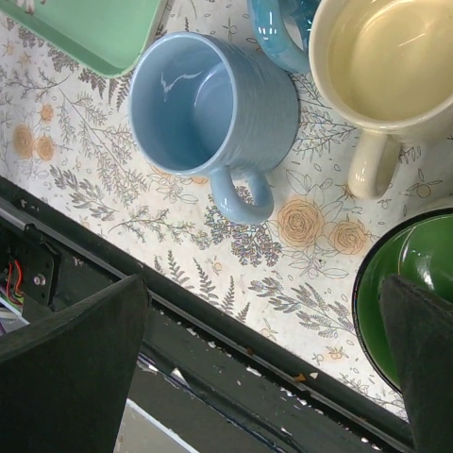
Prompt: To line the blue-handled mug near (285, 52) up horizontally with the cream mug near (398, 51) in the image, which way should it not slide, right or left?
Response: left

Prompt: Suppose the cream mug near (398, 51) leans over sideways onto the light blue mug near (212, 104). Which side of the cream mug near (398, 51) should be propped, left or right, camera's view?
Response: left

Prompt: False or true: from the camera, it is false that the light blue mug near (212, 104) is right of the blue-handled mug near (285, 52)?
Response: true

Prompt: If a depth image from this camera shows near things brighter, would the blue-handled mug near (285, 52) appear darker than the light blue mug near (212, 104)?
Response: no

